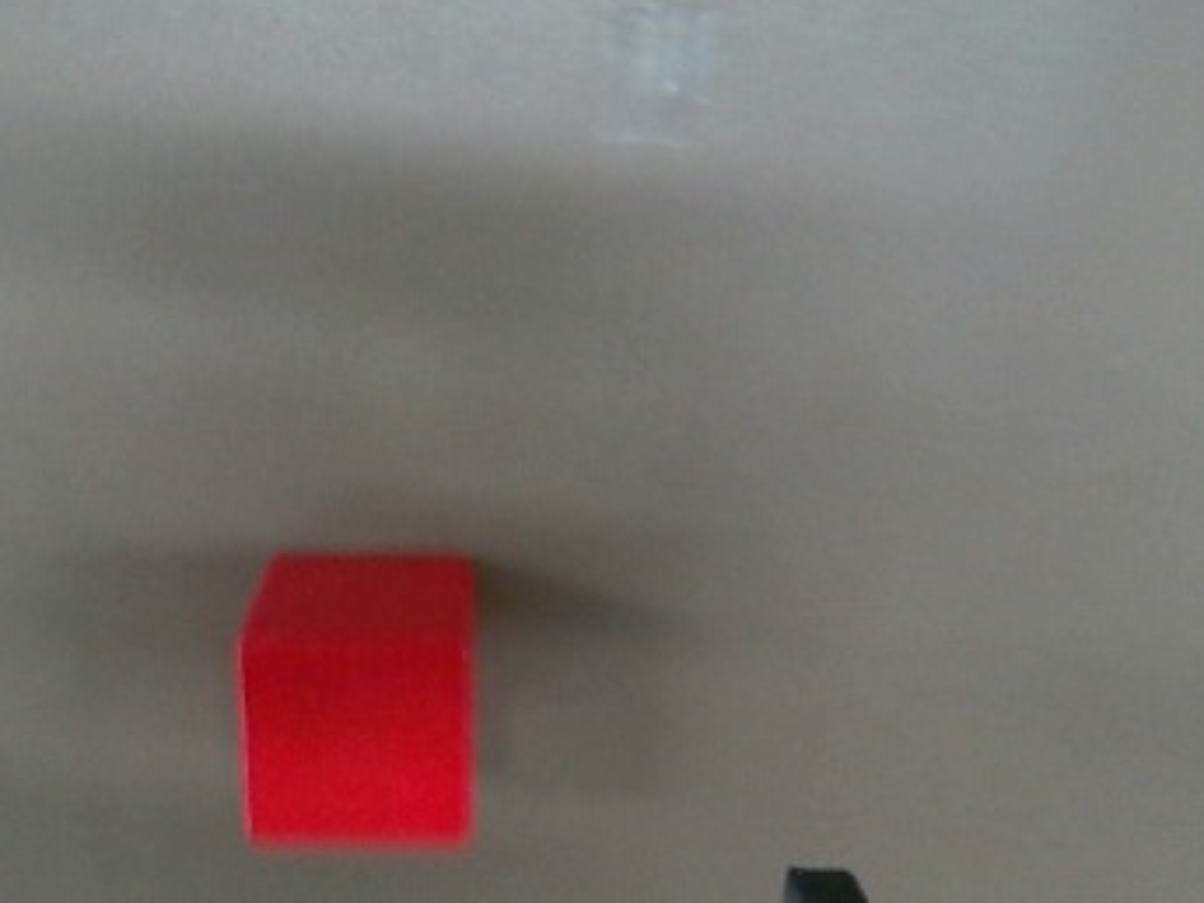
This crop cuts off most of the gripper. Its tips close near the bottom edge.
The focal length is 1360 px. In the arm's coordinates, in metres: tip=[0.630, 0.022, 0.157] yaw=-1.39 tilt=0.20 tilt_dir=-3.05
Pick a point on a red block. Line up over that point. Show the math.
Red block: pixel (362, 698)
Spot straight below the gripper: (439, 455)
Gap right in the picture ~ -0.015 m
Gap up in the picture ~ -0.035 m
Picture right, in the arm's axes = (cos(yaw), sin(yaw)) = (cos(-1.39), sin(-1.39)) = (0.180, -0.984)
Picture up, in the arm's axes = (-sin(yaw), cos(yaw)) = (0.984, 0.180)
Move = gap right * picture right + gap up * picture up = -0.015 * (0.180, -0.984) + (-0.035) * (0.984, 0.180) = (-0.037, 0.008) m
Target = tip + move = (0.630, 0.022) + (-0.037, 0.008) = (0.593, 0.030) m
Distance to move = sqrt((-0.037)**2 + 0.008**2) = 0.038 m
Lined up before the move (within 0.02 m)? 0.038 >= 0.02, so no
